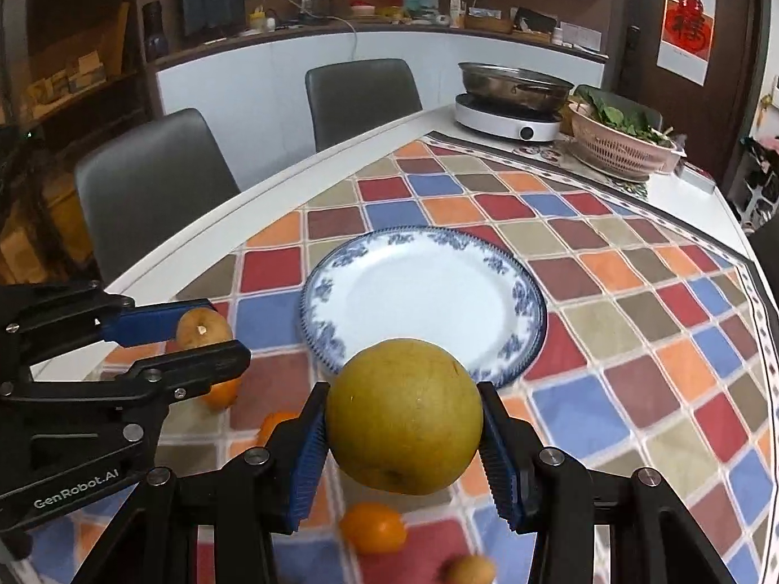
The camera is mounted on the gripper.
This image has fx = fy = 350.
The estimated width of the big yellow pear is 4.5 cm.
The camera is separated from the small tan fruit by 14.2 cm.
